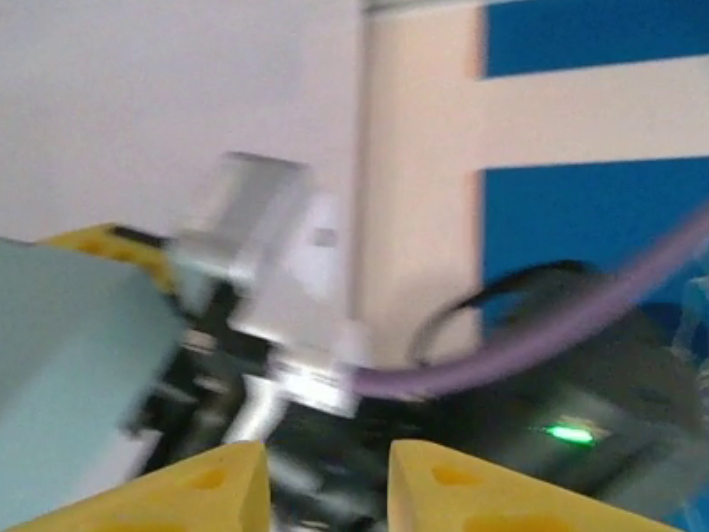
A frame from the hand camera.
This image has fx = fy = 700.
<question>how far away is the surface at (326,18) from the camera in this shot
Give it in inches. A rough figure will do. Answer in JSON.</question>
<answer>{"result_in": 28}</answer>
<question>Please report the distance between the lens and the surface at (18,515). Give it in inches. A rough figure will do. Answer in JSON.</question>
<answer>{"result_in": 7}</answer>
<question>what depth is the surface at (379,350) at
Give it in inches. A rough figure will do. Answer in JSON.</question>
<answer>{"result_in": 32}</answer>
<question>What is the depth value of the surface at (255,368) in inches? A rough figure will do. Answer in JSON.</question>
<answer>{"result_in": 7}</answer>
